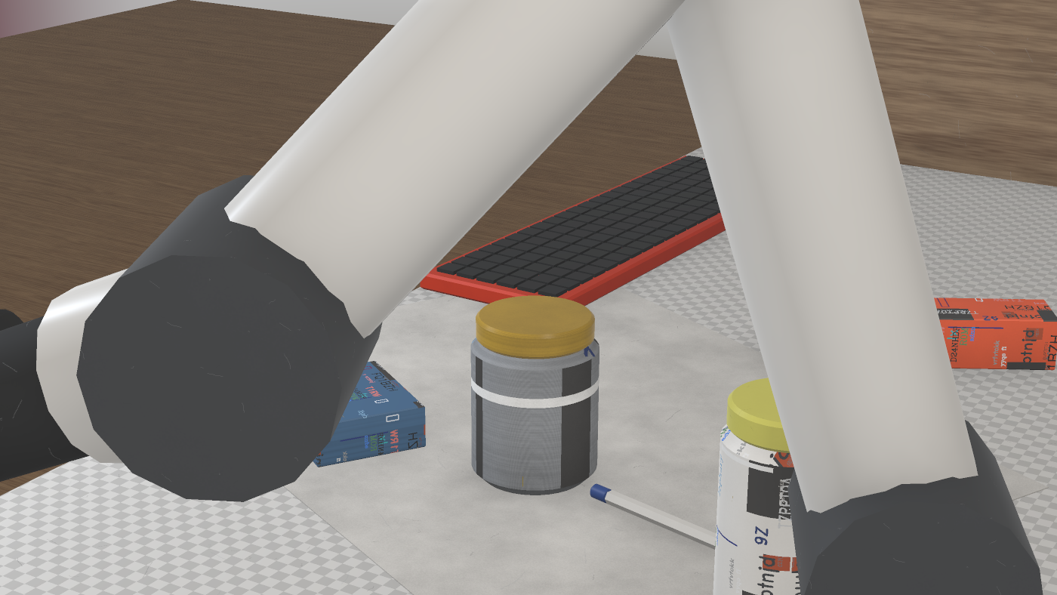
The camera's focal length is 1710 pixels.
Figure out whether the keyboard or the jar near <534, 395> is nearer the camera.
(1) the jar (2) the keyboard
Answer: (1) the jar
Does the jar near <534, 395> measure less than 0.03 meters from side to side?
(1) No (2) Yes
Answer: (1) No
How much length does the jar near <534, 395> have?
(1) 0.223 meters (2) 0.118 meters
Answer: (2) 0.118 meters
